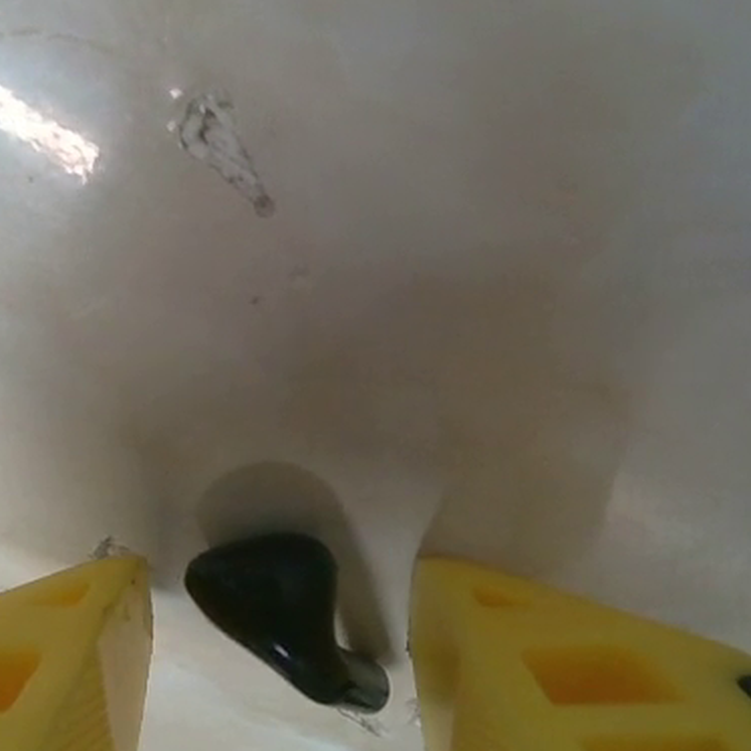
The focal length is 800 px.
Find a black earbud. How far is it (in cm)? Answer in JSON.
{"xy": [276, 596], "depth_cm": 8.2}
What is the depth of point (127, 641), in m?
0.083
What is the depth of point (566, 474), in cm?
8.1
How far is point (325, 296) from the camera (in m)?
0.074
